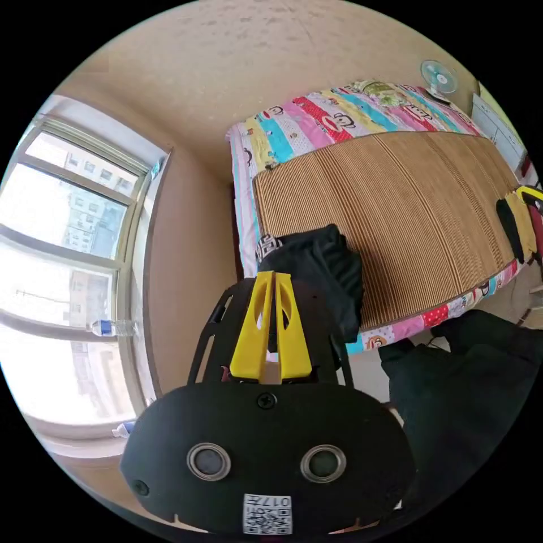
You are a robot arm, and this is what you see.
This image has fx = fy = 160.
the point at (255,163) depth value (centimeters) = 96.3
range to the point at (297,214) (centimeters) = 78.7
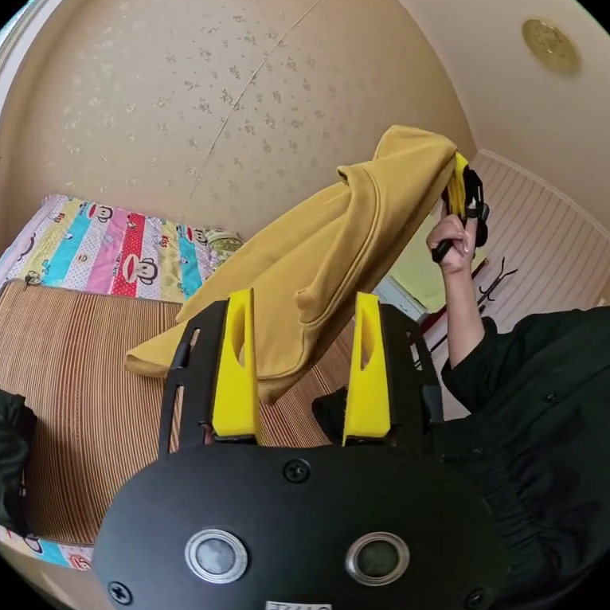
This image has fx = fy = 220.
the point at (436,339) depth value (centimeters) = 279.9
range to the point at (123,238) (centimeters) = 111.9
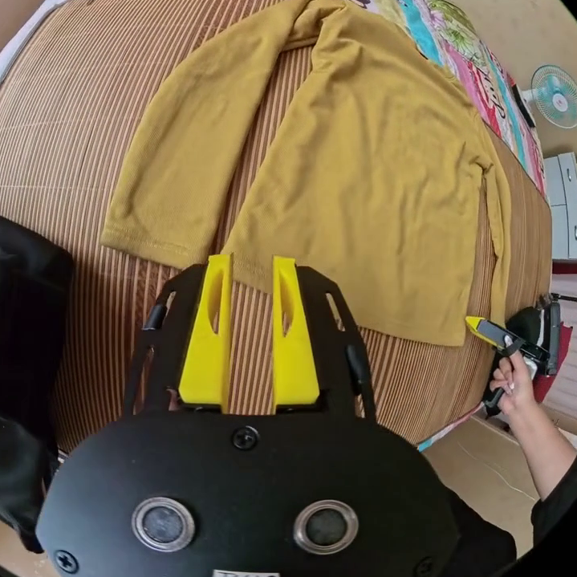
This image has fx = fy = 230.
the point at (121,375) depth value (centimeters) = 25.7
range to the point at (202,252) (centimeters) = 26.8
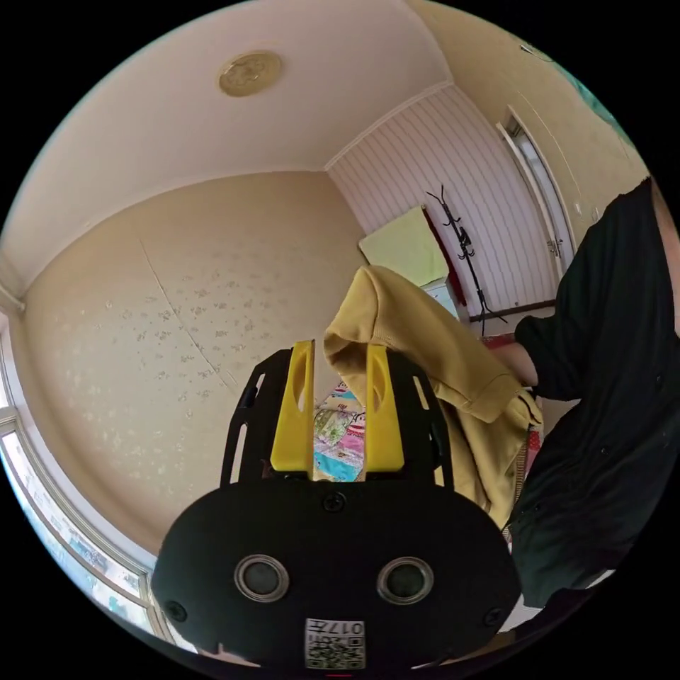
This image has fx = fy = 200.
the point at (492,214) depth value (centimeters) = 188.5
range to the point at (289,310) (centimeters) = 218.0
